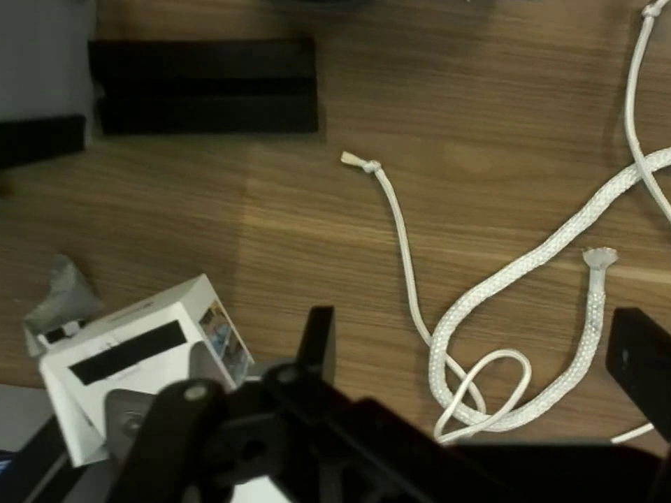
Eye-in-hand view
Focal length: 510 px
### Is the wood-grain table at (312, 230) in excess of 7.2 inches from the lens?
Yep.

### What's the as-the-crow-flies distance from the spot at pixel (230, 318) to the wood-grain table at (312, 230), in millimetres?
Close to 104 millimetres.

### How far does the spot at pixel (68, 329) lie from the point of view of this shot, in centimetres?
Approximately 41.8 centimetres.

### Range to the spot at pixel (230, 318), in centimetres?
Maybe 43.7 centimetres.

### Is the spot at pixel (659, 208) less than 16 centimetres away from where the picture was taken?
Nope.

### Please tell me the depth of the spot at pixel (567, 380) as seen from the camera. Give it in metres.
Around 0.421 metres.

